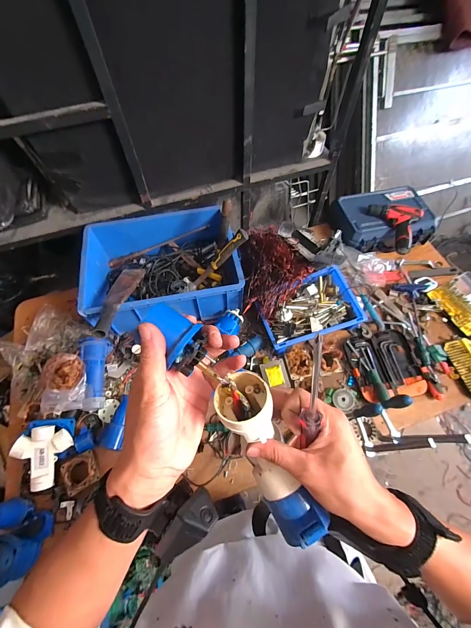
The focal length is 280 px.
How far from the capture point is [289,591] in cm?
33.1

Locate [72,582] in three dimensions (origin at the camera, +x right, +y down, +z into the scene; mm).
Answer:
(-136, 223, 232)

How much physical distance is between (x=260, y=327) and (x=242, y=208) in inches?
20.89

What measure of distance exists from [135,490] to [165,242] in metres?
0.965

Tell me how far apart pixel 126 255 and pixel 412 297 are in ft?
3.494

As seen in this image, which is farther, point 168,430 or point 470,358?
point 470,358

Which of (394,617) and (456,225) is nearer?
(394,617)

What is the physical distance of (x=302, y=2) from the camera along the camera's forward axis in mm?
688

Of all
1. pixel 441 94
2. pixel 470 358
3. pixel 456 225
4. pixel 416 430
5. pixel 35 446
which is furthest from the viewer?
pixel 456 225

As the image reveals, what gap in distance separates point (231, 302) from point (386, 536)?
711 millimetres

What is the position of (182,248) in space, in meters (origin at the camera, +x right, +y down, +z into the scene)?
(-0.197, -0.244, 1.032)

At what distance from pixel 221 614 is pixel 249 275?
2.311ft

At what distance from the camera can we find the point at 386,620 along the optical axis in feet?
0.946

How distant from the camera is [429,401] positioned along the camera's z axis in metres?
0.858

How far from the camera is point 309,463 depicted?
243mm

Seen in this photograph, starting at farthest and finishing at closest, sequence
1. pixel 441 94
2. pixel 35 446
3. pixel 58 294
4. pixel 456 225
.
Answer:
pixel 456 225 → pixel 441 94 → pixel 58 294 → pixel 35 446

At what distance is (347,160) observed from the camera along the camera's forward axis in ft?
5.913

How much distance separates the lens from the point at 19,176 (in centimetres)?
87.7

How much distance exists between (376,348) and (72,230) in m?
1.103

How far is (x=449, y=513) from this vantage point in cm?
136.0

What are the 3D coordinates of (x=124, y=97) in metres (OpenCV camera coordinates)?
(-0.283, -0.549, 0.708)

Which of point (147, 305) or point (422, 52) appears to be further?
point (422, 52)

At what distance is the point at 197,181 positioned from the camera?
1.017 meters
